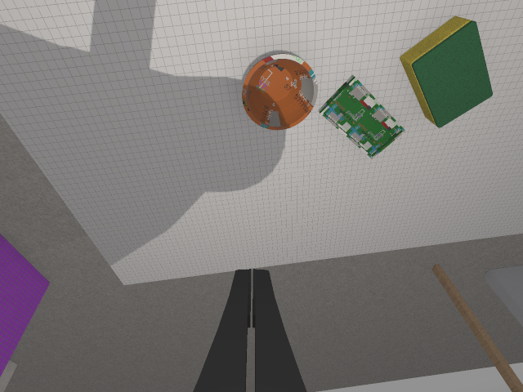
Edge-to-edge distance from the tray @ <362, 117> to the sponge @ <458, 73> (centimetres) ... 3
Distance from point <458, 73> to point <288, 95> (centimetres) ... 21
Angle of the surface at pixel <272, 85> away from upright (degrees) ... 90
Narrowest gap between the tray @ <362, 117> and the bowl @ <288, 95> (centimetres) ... 3
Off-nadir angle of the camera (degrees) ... 41
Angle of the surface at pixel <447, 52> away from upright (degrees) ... 90
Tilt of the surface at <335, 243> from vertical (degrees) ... 90
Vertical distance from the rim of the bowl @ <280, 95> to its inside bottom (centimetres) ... 4
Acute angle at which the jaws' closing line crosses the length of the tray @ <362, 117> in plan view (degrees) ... 38
